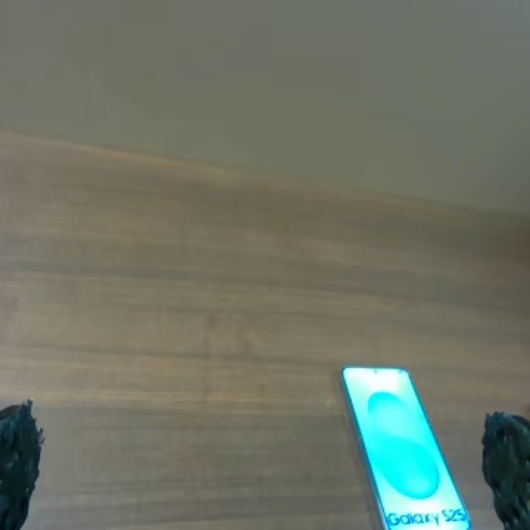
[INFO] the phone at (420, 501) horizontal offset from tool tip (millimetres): right 112
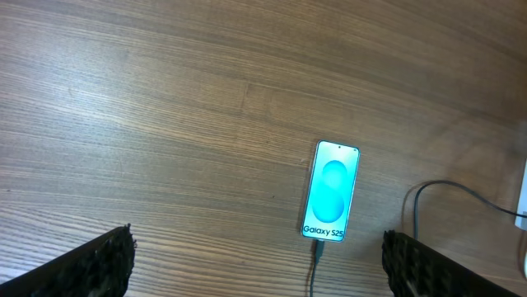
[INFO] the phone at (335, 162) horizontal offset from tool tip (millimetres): right 108
